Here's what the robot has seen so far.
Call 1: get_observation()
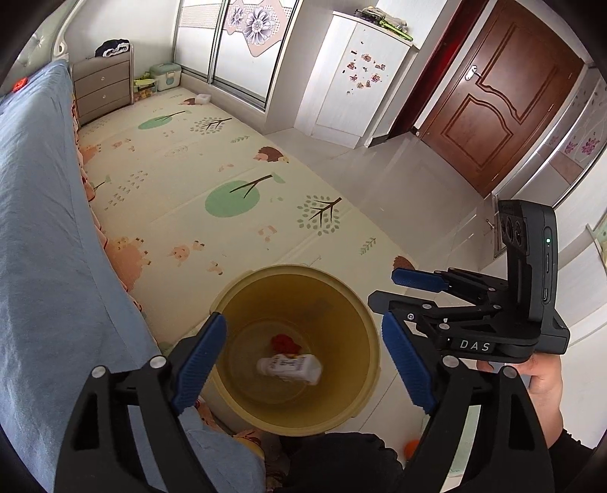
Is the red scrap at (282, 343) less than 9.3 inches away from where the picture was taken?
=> No.
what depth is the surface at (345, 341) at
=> Approximately 18.4 inches.
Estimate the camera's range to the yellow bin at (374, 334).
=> Approximately 15.1 inches.
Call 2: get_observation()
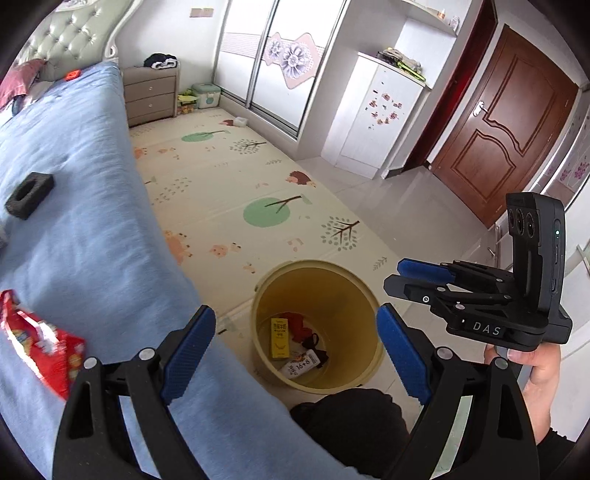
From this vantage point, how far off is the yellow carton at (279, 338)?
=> Approximately 23.4 inches.
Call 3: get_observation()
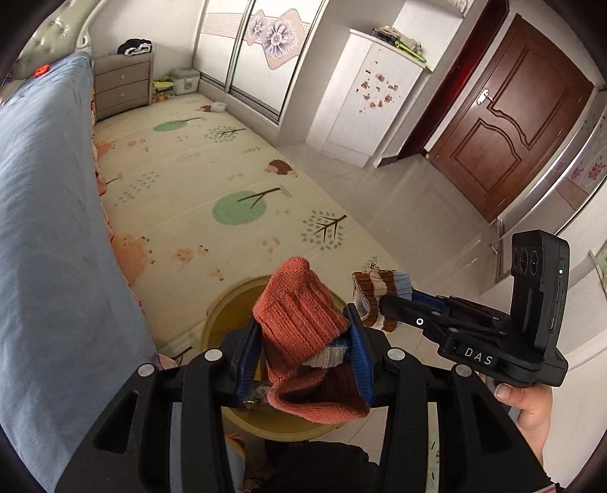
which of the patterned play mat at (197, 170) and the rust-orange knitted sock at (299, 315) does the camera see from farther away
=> The patterned play mat.
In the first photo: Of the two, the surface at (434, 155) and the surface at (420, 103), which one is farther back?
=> The surface at (434, 155).
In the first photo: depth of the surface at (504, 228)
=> Approximately 43.1 inches.
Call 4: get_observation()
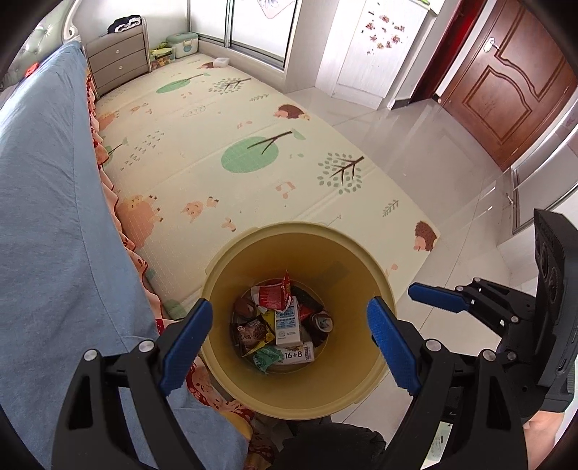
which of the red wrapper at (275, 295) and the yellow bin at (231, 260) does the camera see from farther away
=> The red wrapper.
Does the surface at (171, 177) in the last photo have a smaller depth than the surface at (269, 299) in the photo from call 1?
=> No.
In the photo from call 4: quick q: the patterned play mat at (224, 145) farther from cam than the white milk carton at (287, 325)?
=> Yes.
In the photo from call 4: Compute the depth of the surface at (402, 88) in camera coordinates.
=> Approximately 38.3 inches.
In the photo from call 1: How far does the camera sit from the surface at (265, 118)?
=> Approximately 39.9 inches.
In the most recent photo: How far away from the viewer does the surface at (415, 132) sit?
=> Approximately 41.8 inches.
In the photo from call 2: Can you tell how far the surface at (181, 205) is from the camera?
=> Approximately 32.8 inches.
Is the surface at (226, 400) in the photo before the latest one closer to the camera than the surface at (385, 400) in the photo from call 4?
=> Yes.
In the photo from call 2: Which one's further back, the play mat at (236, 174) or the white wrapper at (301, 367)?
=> The play mat.
